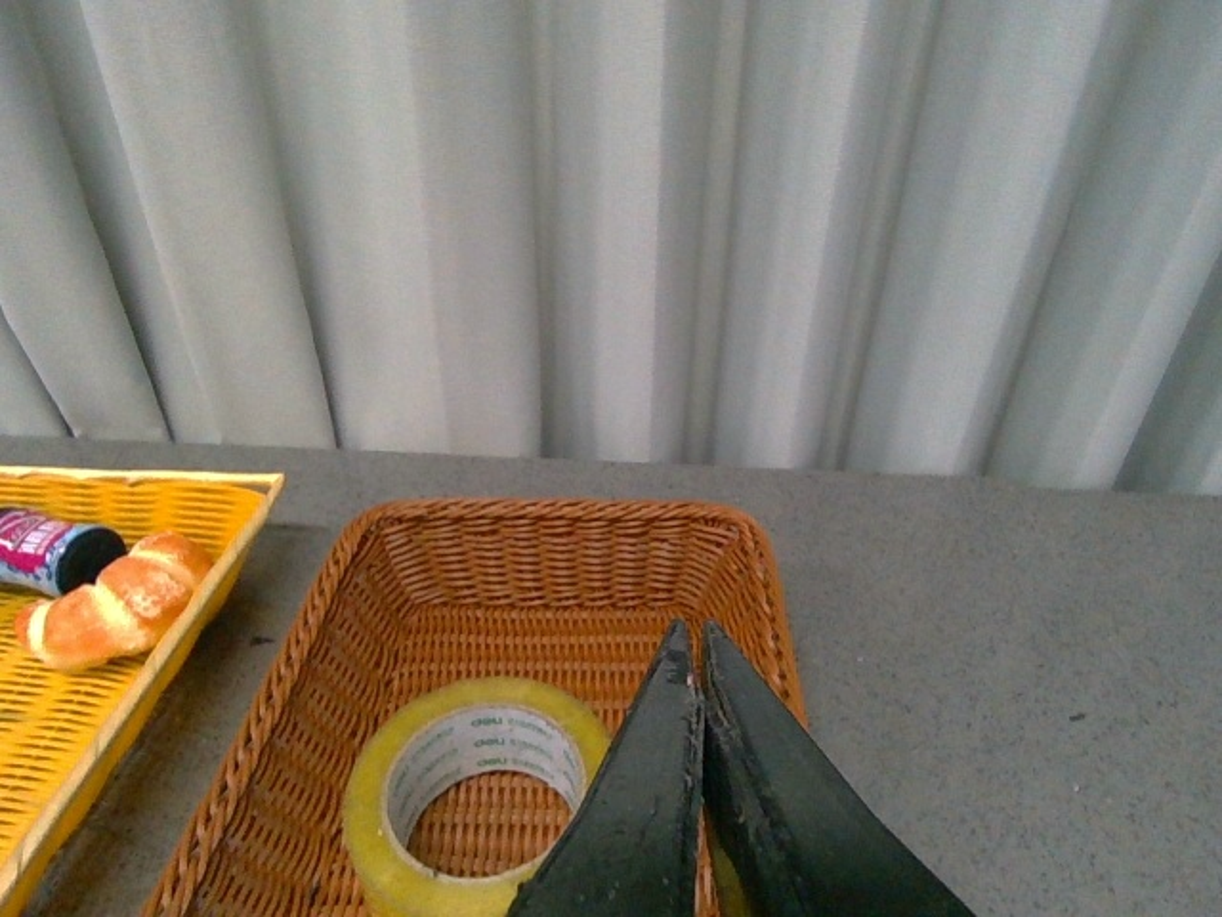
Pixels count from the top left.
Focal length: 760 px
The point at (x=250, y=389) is 6.2 cm above the work surface.
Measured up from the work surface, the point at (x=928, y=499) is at 0.0 cm.
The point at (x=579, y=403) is 4.5 cm above the work surface.
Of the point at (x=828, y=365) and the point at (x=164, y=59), the point at (x=164, y=59) is higher.
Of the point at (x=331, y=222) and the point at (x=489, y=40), the point at (x=489, y=40) is higher.
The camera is 33.0 cm above the work surface.
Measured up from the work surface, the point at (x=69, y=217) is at 19.4 cm.
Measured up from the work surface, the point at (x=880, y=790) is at 0.0 cm.
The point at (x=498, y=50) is 30.3 cm above the work surface.
